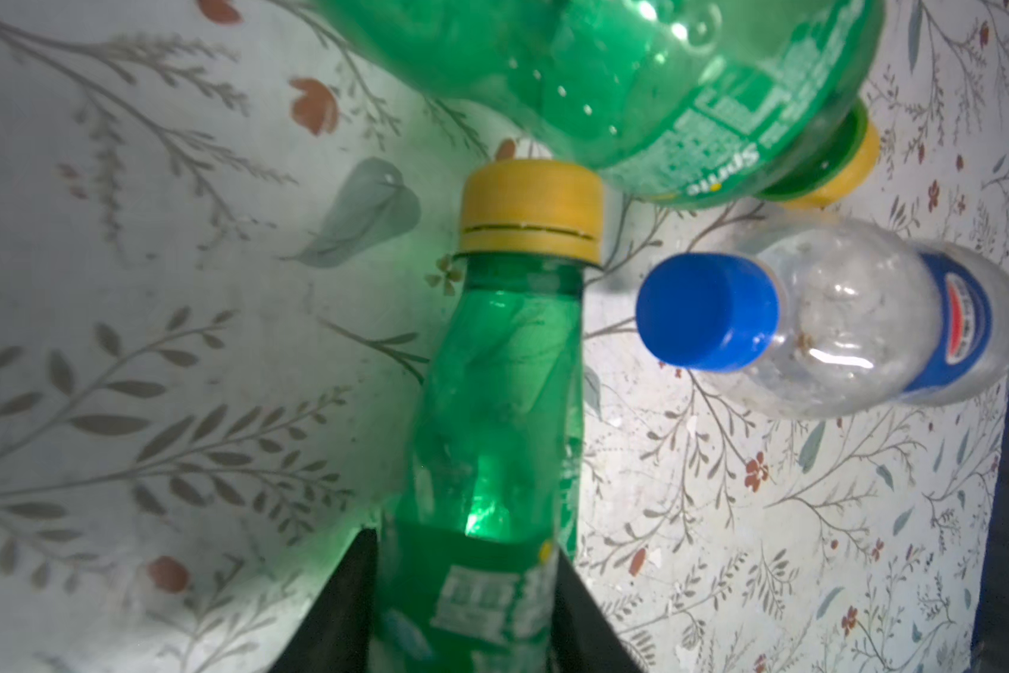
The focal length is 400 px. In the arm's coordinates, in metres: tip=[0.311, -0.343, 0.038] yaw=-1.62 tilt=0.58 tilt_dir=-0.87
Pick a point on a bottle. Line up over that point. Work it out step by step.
Bottle: at (825, 320)
Going straight down, the gripper lands at: (448, 554)
Gap right in the image ≈ 0.102 m
Gap up in the image ≈ 0.050 m
Image right, in the arm's axes = (cos(yaw), sin(yaw)) = (cos(-1.62), sin(-1.62)) = (-0.049, -0.999)
Image up, in the arm's axes = (-sin(yaw), cos(yaw)) = (0.999, -0.049)
Move = gap right × image right + gap up × image up = 0.102 × (-0.049, -0.999) + 0.050 × (0.999, -0.049) = (0.045, -0.104) m
Target = tip + move = (0.311, -0.343) + (0.045, -0.104) = (0.356, -0.447) m
Length of the move = √(0.045² + (-0.104)²) = 0.113 m
Lined up to begin with (within 0.02 m)? 0.113 ≥ 0.02, so no
